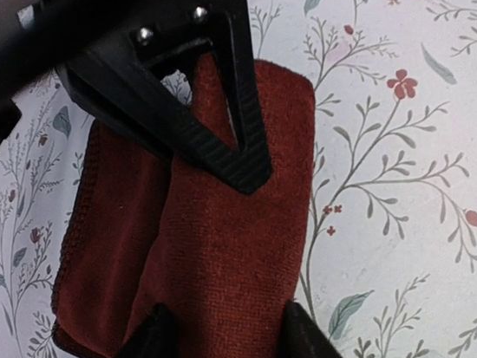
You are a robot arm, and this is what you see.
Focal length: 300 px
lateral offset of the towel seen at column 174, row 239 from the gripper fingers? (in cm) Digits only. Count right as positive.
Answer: -1.7
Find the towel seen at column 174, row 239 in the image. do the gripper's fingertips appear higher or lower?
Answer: lower
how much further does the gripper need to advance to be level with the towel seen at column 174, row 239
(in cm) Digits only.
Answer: 0.9
